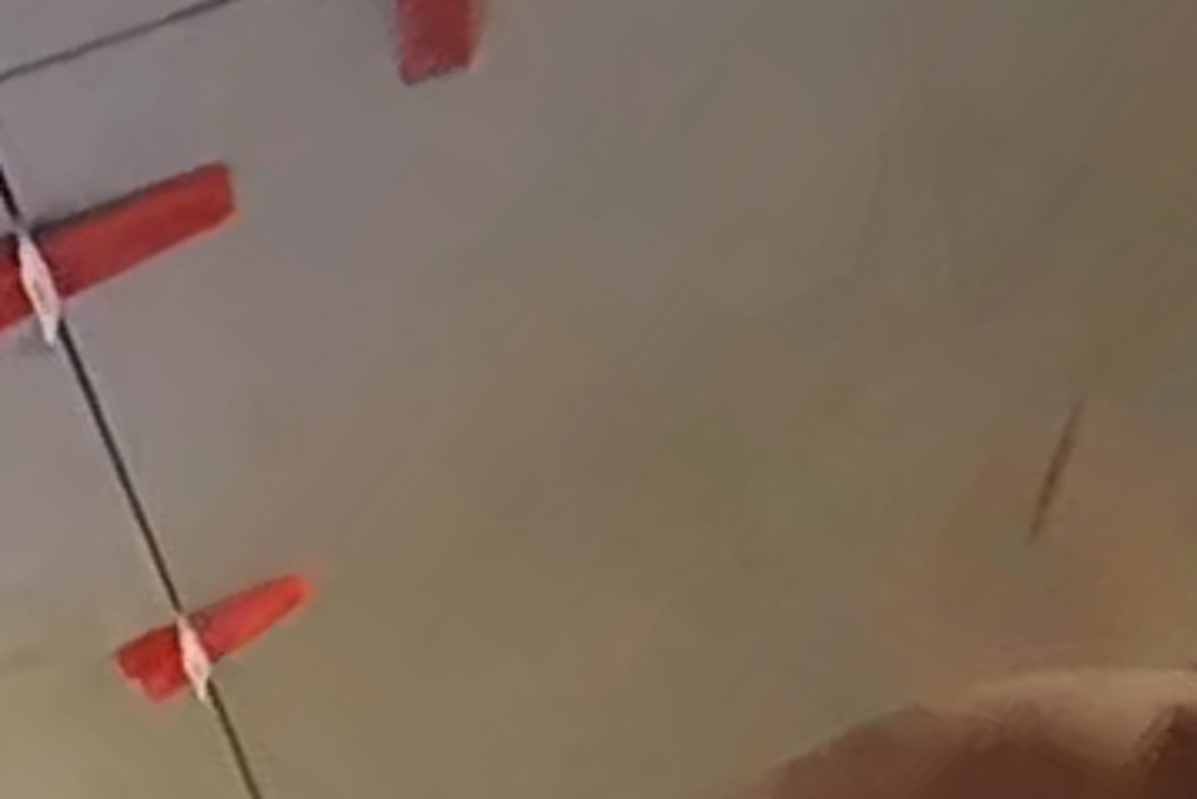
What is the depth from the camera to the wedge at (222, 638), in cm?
66.0
